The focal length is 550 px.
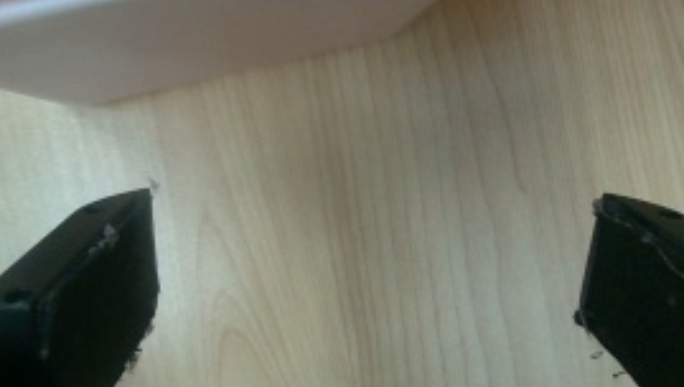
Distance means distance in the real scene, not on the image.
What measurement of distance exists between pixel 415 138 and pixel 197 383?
13.1 centimetres

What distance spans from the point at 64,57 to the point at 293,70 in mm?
106

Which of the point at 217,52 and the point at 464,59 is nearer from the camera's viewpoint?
the point at 217,52

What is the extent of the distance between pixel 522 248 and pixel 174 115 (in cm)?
15.1

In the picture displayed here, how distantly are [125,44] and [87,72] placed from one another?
29 millimetres

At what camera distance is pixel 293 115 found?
0.217 metres

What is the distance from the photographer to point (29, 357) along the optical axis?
0.200 feet

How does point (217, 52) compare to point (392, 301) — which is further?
point (392, 301)

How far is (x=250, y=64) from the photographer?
0.199 metres

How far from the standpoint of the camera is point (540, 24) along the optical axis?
0.751 ft

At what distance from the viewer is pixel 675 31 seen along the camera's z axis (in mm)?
238

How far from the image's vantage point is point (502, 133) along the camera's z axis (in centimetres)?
22.9

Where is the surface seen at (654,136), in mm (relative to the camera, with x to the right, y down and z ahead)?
(132, -24, 239)

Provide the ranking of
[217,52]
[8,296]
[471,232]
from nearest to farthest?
[8,296] < [217,52] < [471,232]

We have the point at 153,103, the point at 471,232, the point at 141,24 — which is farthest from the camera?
the point at 471,232

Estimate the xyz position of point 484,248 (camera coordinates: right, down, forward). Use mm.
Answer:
(58, 23, 231)

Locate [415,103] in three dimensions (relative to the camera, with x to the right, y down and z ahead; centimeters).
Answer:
(2.9, -3.6, 22.3)

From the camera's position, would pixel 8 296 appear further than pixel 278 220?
No

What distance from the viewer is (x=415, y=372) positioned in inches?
9.04

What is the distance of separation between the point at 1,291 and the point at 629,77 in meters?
0.243

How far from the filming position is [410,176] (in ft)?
0.738

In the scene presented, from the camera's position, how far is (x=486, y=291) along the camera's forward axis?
232 millimetres

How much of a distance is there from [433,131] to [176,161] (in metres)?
0.102
